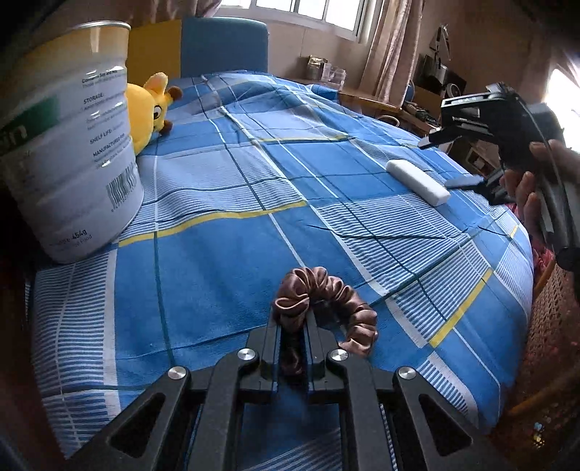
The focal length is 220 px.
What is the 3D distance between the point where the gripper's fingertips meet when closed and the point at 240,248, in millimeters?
54

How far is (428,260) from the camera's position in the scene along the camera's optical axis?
0.561 feet

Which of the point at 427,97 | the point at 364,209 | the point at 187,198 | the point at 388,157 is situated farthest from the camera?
the point at 427,97

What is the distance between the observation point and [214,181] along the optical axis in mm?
205

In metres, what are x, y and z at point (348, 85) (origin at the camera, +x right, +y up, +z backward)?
(0.413, 1.138, -1.157)

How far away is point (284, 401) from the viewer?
3.52 inches

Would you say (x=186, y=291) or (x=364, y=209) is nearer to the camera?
(x=186, y=291)

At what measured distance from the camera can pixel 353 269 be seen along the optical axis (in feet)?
0.50

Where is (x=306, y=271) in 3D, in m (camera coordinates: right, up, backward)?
(0.010, -0.010, -0.121)

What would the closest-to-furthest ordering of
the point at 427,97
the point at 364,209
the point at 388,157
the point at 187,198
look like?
1. the point at 187,198
2. the point at 364,209
3. the point at 388,157
4. the point at 427,97

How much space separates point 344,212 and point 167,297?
16.2 cm

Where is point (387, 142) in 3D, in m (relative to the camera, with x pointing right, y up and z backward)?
(0.212, 0.236, -0.399)

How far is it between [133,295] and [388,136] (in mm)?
543

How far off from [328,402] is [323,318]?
0.06 m

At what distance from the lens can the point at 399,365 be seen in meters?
0.10

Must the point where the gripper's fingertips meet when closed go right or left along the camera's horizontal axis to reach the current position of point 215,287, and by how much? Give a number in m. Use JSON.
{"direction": "left", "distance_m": 0.043}

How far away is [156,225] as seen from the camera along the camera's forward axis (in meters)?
0.15

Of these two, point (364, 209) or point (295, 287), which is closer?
point (295, 287)

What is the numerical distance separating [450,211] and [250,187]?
0.894 feet

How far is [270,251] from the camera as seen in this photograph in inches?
6.05

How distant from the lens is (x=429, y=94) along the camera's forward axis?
1.32 meters

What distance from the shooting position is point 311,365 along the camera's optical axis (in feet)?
0.24

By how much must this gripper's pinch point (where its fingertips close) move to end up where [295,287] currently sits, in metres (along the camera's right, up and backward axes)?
(0.004, 0.017, 0.020)

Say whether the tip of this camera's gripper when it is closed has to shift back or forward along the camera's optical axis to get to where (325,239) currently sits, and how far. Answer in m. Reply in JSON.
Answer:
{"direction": "forward", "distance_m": 0.040}

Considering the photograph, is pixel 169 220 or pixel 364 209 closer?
pixel 169 220

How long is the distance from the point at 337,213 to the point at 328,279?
91mm

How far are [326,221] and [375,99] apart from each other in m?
1.32
